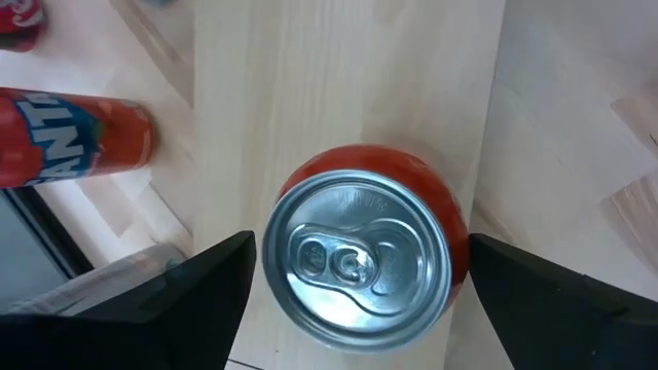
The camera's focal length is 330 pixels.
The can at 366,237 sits 8.8 cm from the camera.
